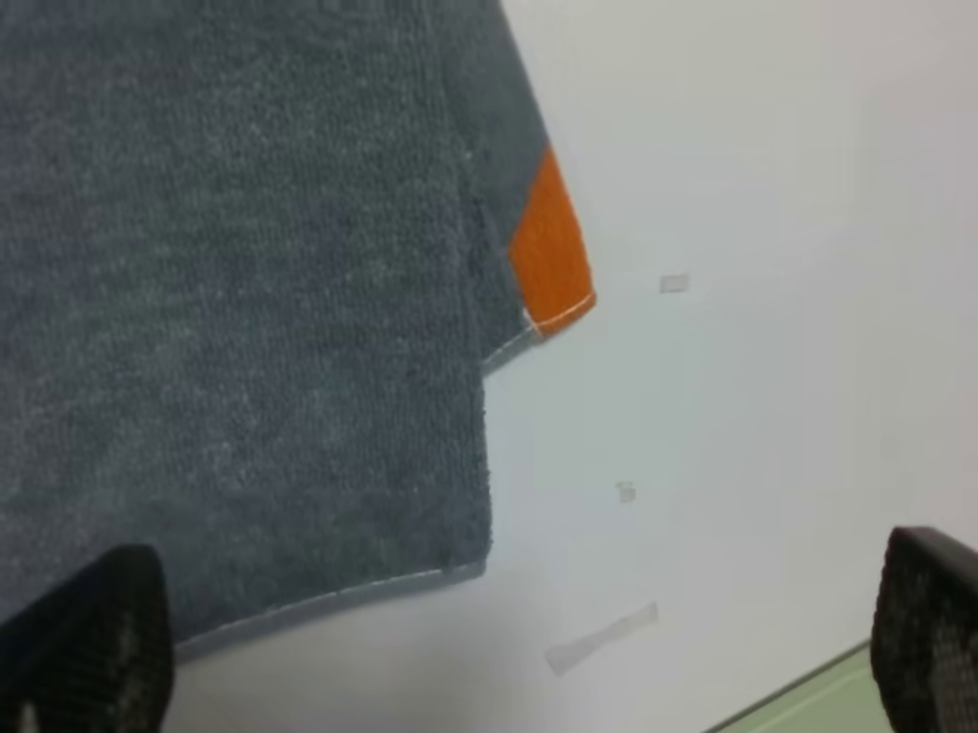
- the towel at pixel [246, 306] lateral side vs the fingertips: left
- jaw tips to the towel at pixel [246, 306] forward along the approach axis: 4.8 inches
